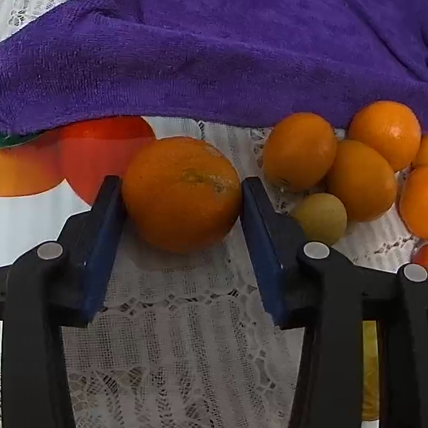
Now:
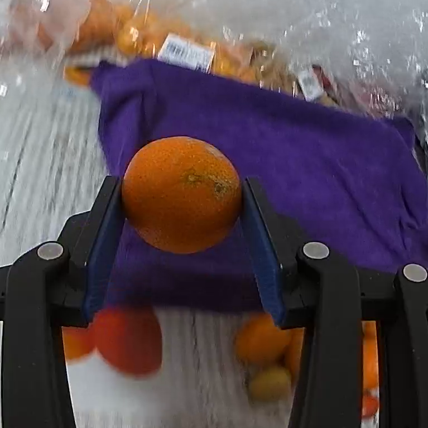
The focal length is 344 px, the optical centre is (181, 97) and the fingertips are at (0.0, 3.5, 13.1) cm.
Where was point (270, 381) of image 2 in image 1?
[316, 209]
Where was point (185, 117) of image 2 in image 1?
out of view
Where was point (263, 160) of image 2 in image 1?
out of view
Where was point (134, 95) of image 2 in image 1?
out of view
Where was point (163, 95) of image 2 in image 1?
out of view
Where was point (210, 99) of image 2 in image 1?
out of view
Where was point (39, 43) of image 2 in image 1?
out of view
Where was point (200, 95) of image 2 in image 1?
out of view
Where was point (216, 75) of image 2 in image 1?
out of view
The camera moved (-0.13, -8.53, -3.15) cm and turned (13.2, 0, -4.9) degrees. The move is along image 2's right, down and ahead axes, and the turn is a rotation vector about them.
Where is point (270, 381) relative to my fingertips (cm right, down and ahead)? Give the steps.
Same point in image 1: (316, 209)
Lens distortion: too large to triangulate
Depth by eye: about 14.1 cm
Right of the camera: about 5.0 cm
Down from the camera: about 16.1 cm
Offset = (right, down, depth) - fingertips = (5.0, 16.1, 14.1) - (0.0, 3.5, 13.1) = (5.0, 12.6, 1.0) cm
Would the fingertips close on that exact spot? no
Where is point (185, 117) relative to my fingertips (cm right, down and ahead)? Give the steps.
Same point in image 1: out of view, so can't triangulate
Depth by eye: about 32.6 cm
Right of the camera = (x - centre x) * depth / focal length = (185 - 181) * 32.6 / 344 = 0.4 cm
Down from the camera = (y - centre y) * depth / focal length = (117 - 97) * 32.6 / 344 = 1.9 cm
Offset = (right, down, depth) - fingertips = (0.4, 1.9, 32.6) - (0.0, 3.5, 13.1) = (0.4, -1.6, 19.5) cm
Would the fingertips close on that exact spot? no
